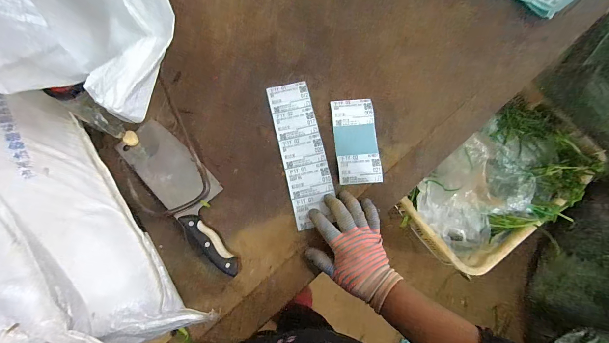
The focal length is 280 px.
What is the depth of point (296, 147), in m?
0.466
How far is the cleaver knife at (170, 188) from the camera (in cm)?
44.4
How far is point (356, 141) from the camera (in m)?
0.471
